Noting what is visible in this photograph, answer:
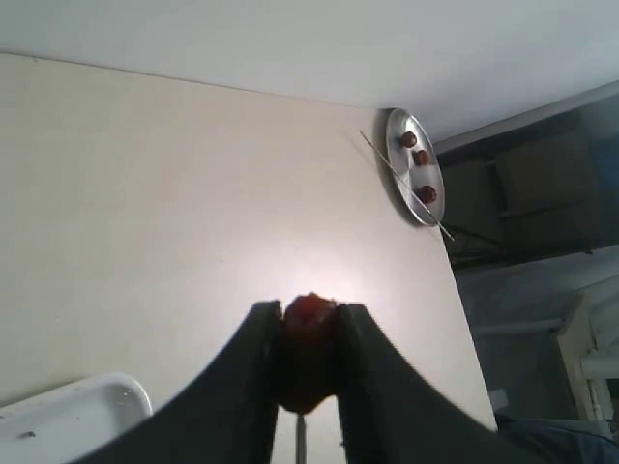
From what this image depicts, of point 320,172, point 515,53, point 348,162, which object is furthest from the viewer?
point 515,53

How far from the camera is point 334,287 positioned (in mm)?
527

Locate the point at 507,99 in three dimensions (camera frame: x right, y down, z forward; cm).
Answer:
(43.1, -24.1, 103.9)

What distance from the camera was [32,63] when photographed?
1.029 feet

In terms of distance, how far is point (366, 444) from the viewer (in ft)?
0.256

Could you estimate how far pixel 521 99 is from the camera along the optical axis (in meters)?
1.095

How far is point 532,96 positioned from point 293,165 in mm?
807

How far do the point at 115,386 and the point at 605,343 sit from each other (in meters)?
2.001

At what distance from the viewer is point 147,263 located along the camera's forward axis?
345 mm

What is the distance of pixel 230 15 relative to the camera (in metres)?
0.341

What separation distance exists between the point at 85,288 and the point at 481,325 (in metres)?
2.007

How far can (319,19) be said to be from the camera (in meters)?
0.395

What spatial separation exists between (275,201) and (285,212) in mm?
18

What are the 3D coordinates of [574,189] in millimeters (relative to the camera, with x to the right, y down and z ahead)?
(1733, -132, 3120)

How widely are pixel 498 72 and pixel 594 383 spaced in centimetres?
124.2

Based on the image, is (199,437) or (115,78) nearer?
(199,437)

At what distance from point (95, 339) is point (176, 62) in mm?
221

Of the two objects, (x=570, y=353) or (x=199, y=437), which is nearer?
(x=199, y=437)

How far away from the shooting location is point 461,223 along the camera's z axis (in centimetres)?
293.9

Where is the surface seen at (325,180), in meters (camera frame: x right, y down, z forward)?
(0.021, -0.036, 0.570)

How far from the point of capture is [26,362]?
26.7cm

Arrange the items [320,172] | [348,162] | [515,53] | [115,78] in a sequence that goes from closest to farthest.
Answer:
[115,78], [320,172], [348,162], [515,53]

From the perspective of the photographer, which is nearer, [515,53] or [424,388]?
[424,388]
